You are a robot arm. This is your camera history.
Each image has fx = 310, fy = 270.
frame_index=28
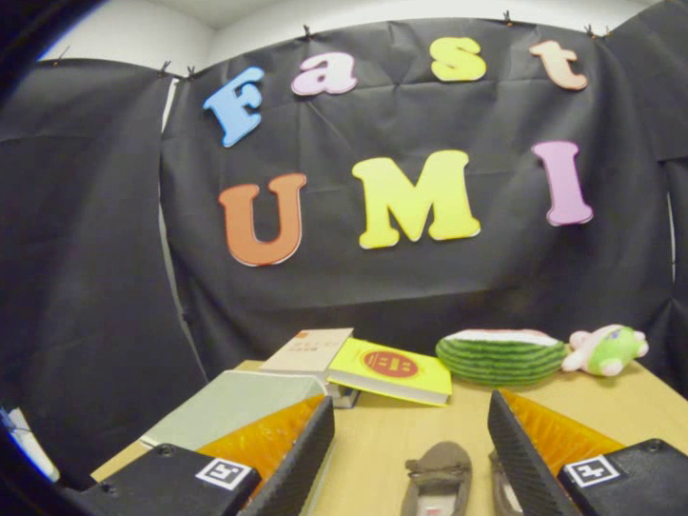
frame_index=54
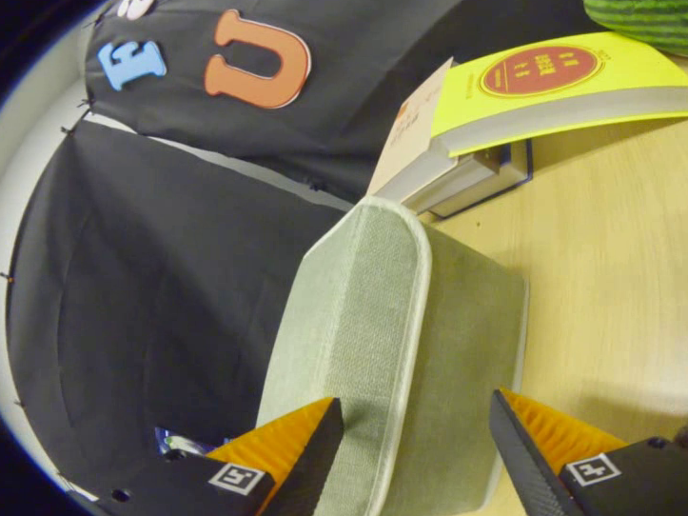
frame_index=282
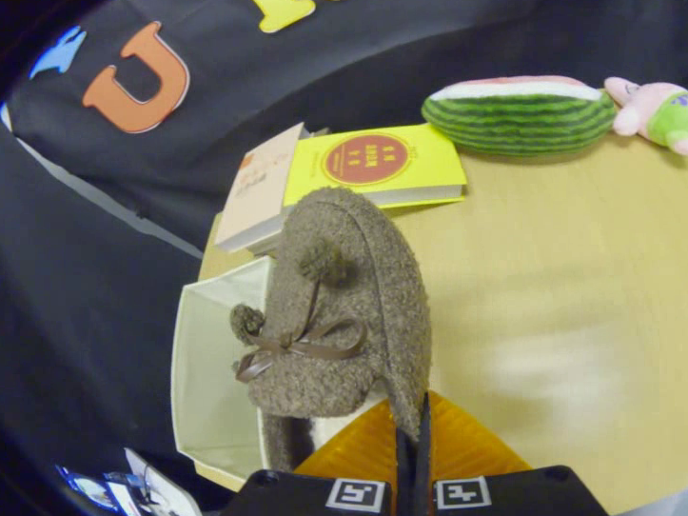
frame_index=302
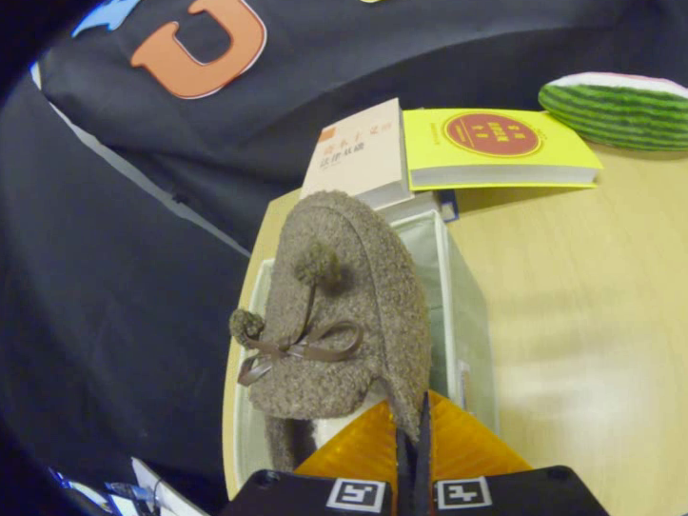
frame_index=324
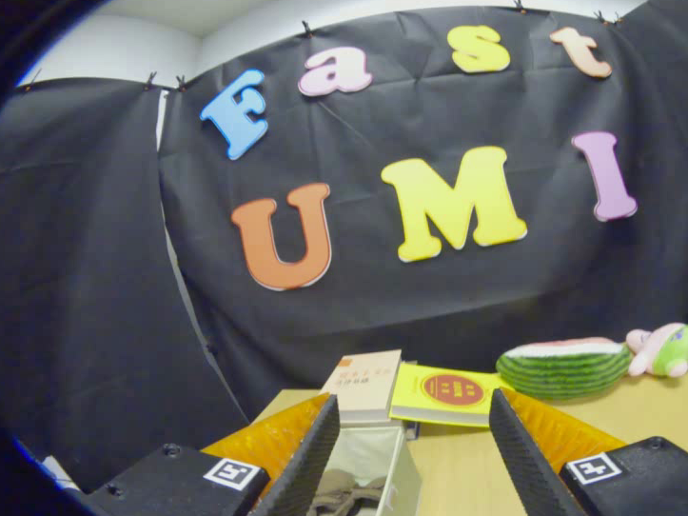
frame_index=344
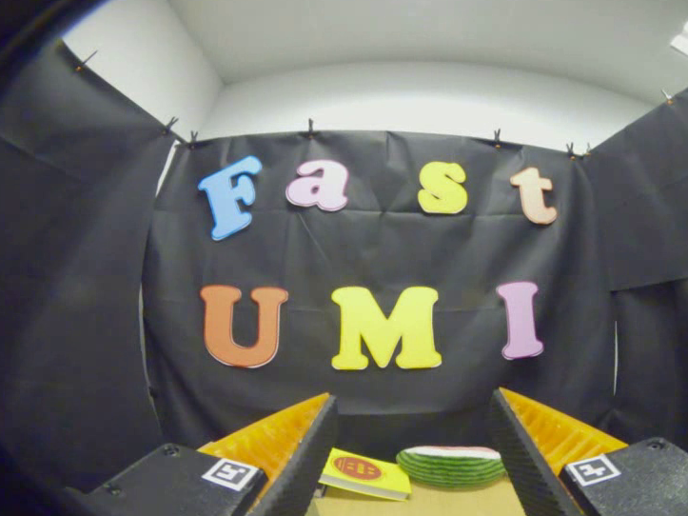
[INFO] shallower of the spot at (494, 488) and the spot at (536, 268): the spot at (494, 488)
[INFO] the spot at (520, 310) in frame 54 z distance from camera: 0.195 meters
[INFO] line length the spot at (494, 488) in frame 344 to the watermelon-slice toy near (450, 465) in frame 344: 0.147 meters
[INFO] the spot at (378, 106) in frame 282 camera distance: 0.565 meters
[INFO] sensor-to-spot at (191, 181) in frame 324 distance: 0.940 meters
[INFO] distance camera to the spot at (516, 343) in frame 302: 0.233 meters
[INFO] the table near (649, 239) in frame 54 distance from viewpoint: 0.122 meters
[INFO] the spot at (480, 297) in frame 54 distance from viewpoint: 0.179 meters
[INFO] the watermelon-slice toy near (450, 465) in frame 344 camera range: 0.519 meters
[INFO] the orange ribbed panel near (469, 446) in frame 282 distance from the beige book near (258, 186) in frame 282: 0.529 meters
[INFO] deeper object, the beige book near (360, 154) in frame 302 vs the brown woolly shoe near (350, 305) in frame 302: the beige book
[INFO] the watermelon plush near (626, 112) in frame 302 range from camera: 0.229 meters
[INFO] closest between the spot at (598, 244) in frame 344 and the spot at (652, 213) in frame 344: the spot at (652, 213) in frame 344
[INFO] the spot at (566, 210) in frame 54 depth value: 0.200 meters
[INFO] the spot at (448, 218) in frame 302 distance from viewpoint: 0.373 meters
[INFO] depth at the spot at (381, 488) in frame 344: 0.486 meters
